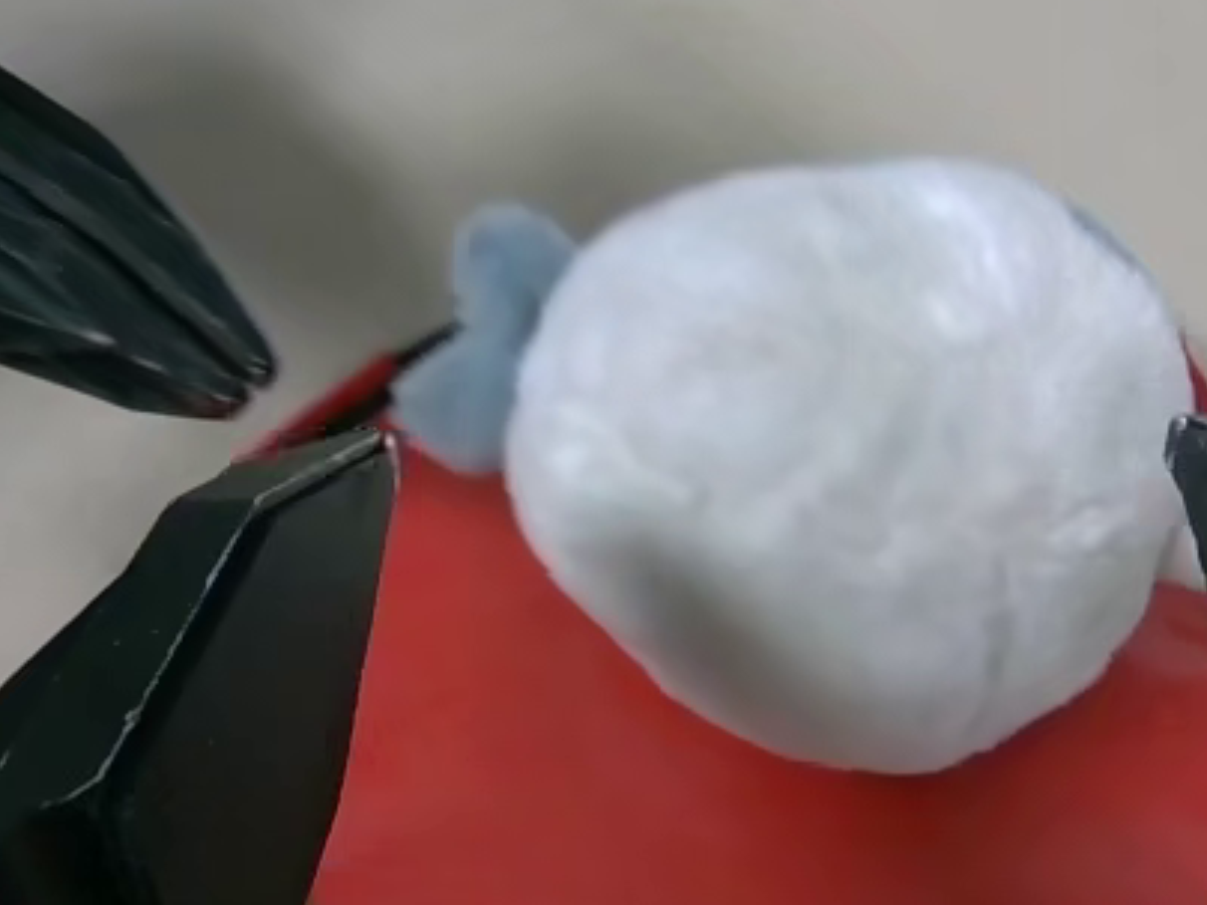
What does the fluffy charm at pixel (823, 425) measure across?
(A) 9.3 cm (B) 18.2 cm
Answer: A
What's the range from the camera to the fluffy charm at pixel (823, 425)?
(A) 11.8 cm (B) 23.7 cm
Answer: A
